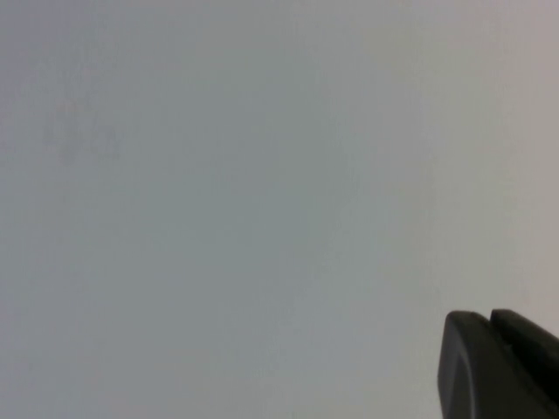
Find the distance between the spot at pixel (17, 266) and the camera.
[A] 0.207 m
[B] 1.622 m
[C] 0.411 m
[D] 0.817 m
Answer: C
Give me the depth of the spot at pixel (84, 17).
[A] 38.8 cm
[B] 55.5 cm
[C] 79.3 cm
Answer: A
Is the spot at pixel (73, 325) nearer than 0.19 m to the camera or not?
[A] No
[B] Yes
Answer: A
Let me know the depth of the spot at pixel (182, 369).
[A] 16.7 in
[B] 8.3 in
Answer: A
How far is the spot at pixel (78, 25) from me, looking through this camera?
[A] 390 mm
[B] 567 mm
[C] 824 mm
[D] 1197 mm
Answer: A
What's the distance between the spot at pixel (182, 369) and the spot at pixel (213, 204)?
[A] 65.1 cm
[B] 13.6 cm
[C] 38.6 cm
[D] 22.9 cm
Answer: B
